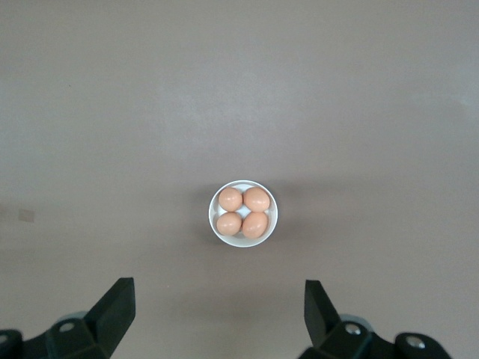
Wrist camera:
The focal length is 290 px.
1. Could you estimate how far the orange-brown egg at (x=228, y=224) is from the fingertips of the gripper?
Approx. 341 mm
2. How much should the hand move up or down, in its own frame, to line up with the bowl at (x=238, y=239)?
Down: 87 mm
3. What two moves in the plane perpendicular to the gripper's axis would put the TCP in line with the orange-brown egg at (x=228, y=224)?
Left: 8 mm and down: 55 mm
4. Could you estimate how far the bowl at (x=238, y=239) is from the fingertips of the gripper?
Approx. 358 mm
